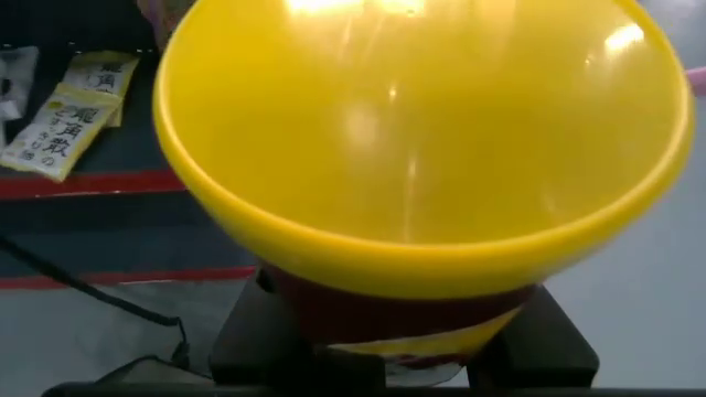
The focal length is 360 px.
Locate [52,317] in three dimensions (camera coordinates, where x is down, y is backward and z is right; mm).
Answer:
(313, -964, -789)

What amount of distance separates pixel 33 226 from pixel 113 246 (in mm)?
232

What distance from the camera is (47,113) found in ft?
2.149

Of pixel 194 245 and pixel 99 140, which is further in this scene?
pixel 194 245

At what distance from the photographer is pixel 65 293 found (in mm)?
987

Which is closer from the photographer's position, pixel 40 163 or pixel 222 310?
pixel 40 163

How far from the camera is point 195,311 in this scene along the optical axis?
100.4cm

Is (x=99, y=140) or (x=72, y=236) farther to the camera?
(x=72, y=236)

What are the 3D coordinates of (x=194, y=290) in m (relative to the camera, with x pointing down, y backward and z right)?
(0.259, -1.026, -0.439)

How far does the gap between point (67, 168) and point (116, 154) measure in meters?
0.073

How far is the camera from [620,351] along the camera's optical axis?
1.000 m

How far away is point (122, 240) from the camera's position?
38.71 inches

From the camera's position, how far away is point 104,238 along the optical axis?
38.71 inches

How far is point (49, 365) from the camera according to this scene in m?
0.918

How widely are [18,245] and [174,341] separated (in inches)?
19.29

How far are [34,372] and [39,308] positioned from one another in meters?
0.159

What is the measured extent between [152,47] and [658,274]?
1470 millimetres

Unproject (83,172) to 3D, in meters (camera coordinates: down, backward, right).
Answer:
(-0.046, -0.629, -0.463)

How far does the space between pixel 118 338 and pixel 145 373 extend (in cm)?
27.5

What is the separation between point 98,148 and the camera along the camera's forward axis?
0.651 meters

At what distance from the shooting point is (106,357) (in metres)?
0.928
